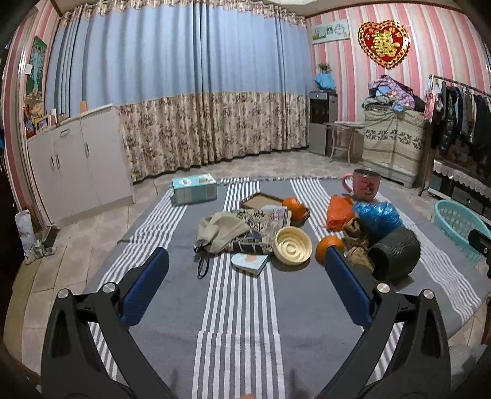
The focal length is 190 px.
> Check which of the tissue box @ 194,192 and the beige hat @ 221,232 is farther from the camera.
Farther: the tissue box
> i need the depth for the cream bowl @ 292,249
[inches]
Close to 10.8 inches.
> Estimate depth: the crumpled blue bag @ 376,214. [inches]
I'd say 9.8 inches.
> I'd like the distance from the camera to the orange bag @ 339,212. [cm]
The orange bag @ 339,212 sits about 34.6 centimetres away.
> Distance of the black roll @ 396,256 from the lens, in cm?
It's 17.6 centimetres away.
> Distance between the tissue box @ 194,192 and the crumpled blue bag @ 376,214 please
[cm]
Best guess: 38.7 centimetres.
